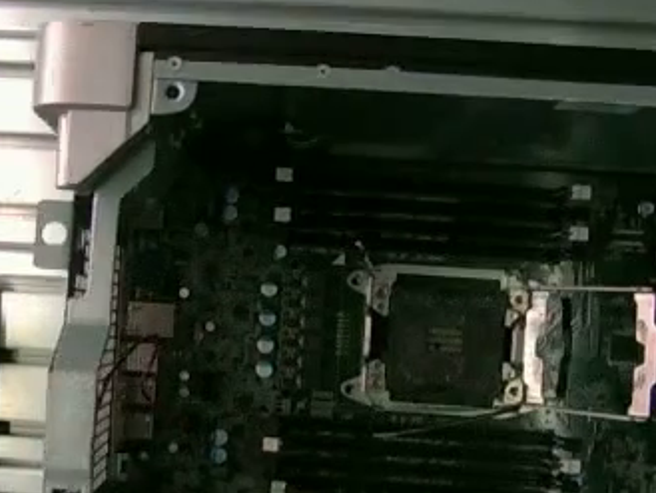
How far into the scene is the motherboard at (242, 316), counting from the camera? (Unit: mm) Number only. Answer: 405
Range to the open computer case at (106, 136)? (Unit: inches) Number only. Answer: 10.3
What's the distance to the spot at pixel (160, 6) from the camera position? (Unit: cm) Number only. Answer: 44.2
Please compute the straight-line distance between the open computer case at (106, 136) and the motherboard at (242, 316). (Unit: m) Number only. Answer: 0.163
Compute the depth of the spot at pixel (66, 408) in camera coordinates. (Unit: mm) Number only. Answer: 249
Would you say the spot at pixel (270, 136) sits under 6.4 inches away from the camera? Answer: no
